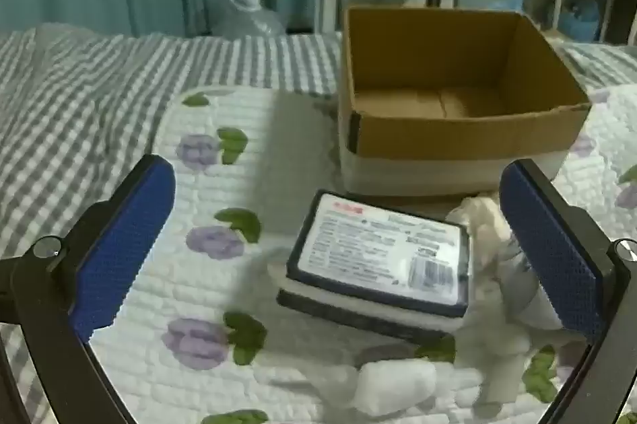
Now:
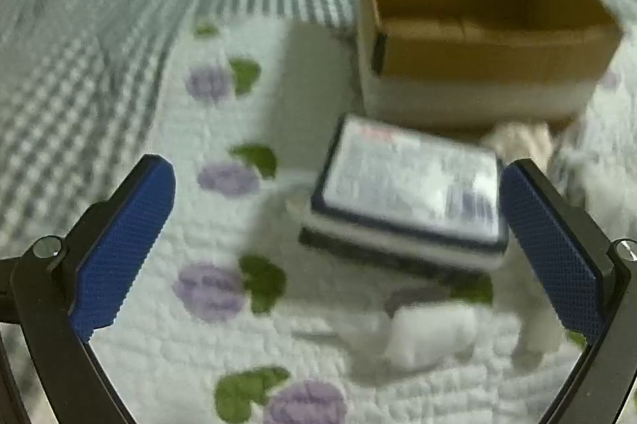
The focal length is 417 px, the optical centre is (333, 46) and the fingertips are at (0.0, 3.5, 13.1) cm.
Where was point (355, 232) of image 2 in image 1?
[327, 296]
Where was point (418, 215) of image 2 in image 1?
[383, 283]
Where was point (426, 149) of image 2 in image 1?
[393, 222]
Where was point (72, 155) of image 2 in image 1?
[70, 212]
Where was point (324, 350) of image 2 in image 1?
[299, 398]
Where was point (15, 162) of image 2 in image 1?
[16, 214]
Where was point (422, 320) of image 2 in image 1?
[385, 374]
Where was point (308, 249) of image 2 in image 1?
[285, 309]
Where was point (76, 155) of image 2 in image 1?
[73, 210]
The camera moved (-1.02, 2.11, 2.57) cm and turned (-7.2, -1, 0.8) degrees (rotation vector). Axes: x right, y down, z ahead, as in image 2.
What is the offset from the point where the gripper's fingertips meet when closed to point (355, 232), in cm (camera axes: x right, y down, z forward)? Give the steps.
In image 1: (327, 296)
Lens distortion: too large to triangulate
Depth by eye ≈ 20.5 cm
Right of the camera ≈ 1.2 cm
Down from the camera ≈ 9.9 cm
From the fingertips = (right, down, depth) - fingertips = (1.2, 9.9, 20.5) - (0.0, 3.5, 13.1) = (1.2, 6.4, 7.4) cm
Between the fingers? no
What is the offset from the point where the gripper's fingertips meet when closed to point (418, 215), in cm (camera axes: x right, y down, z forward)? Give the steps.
In image 1: (383, 283)
Lens distortion: large, but it mostly cancels out here
Corrected for the turn = (383, 283) rotated by (7.2, 1, -0.8) degrees = (390, 218)
Disparity in x = 390 - 418 = -28 px
Pixels from centre = 390 - 333 = 57 px
Depth = (focal length * move right - pixels from centre * move ahead) / disparity = (417 * (-1.02) - 57 * 2.57) / (-28) = (-425.34 - 146.49) / (-28) = -571.83 / (-28) = 20.4 cm
Right of the camera ≈ 4.5 cm
Down from the camera ≈ 8.9 cm
From the fingertips = (right, down, depth) - fingertips = (4.5, 8.9, 20.4) - (0.0, 3.5, 13.1) = (4.5, 5.4, 7.3) cm
Between the fingers? no
